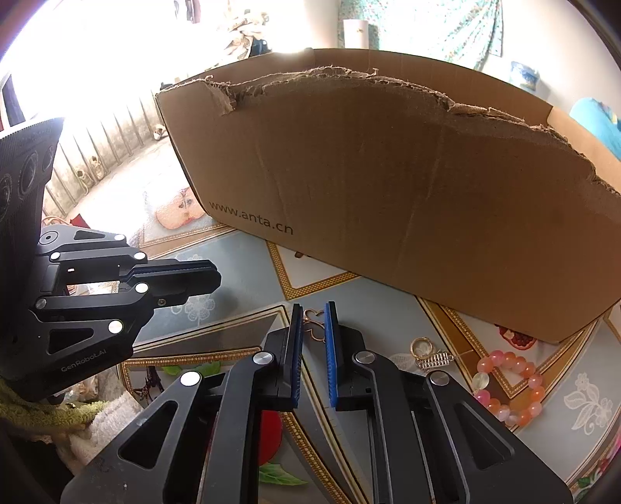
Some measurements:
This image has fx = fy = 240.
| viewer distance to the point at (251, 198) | 14 centimetres |
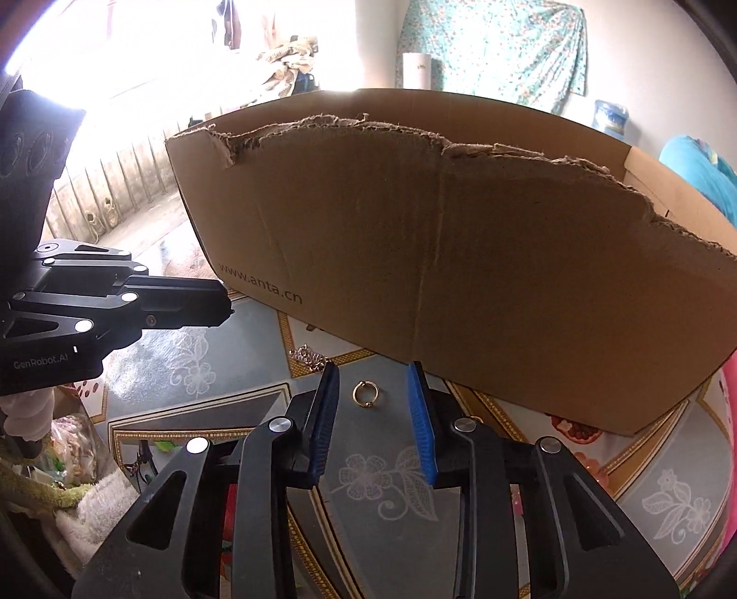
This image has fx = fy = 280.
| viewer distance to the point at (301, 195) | 10 centimetres |
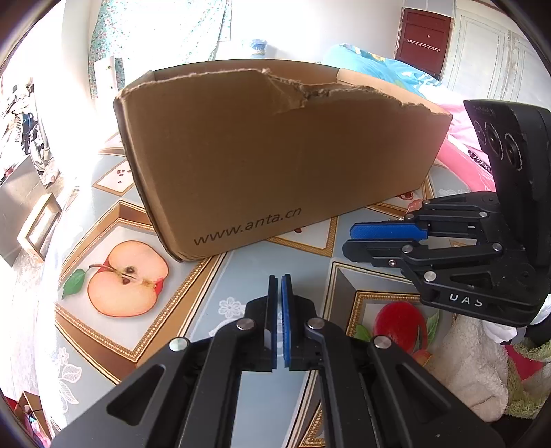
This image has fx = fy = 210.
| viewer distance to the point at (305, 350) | 7 centimetres |
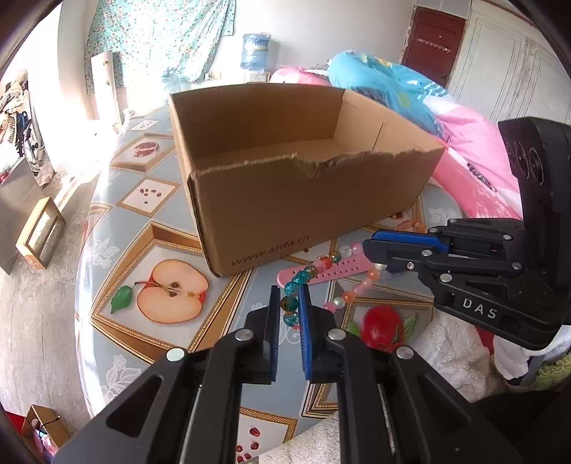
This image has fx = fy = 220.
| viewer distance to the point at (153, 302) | 16 centimetres |
